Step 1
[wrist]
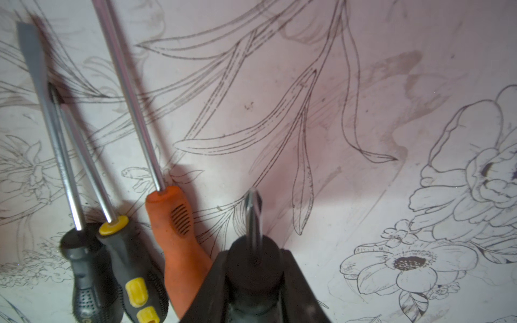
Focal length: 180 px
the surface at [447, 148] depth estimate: 0.099 m
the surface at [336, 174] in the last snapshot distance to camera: 0.106 m
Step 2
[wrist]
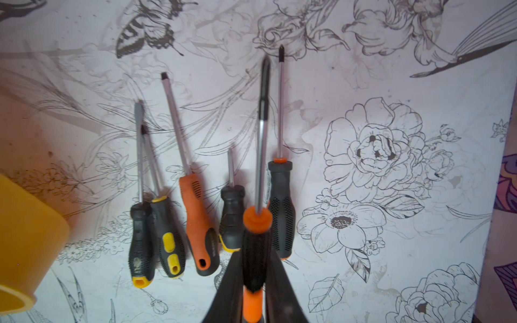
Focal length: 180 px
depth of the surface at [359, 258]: 0.216 m
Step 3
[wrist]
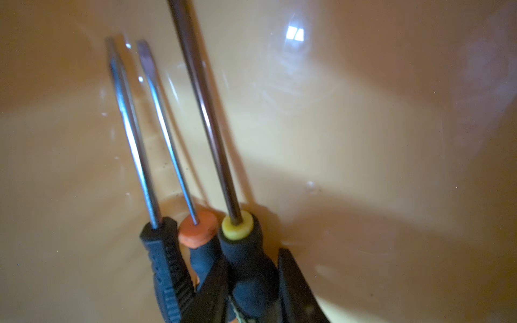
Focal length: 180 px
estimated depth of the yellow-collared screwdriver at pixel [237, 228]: 0.083 m
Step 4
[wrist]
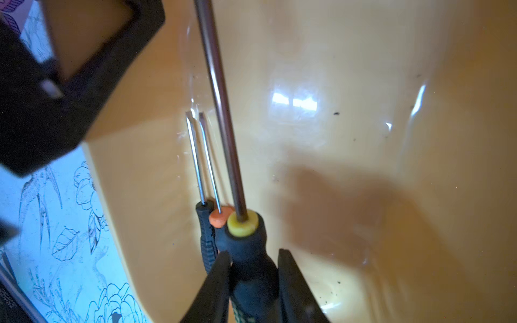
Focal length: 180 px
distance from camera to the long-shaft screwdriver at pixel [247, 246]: 0.077 m
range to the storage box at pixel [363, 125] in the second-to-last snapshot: 0.058 m
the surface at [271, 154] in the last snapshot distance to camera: 0.114 m
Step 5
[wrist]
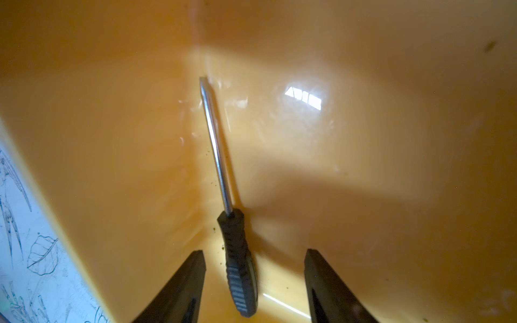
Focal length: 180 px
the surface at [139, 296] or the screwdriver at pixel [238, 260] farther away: The screwdriver at pixel [238, 260]
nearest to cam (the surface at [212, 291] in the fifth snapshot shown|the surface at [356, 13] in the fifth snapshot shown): The surface at [356, 13] in the fifth snapshot shown
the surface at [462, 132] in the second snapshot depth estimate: 0.190 m
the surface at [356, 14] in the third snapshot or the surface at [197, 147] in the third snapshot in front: The surface at [356, 14] in the third snapshot
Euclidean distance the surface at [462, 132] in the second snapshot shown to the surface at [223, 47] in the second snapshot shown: 0.260 m
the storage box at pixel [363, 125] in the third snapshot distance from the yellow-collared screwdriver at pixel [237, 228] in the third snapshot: 0.063 m
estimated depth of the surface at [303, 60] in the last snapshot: 0.075 m
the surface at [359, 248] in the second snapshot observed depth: 0.214 m
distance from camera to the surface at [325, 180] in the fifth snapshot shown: 0.090 m
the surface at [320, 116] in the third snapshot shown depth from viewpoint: 0.061 m
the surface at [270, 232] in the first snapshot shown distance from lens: 0.123 m
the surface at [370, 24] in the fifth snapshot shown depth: 0.064 m
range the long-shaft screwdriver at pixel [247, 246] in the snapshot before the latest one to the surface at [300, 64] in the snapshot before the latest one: 0.086 m
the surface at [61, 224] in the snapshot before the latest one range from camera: 0.257 m
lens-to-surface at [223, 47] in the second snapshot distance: 0.179 m
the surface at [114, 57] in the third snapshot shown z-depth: 0.068 m
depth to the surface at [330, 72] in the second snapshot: 0.182 m
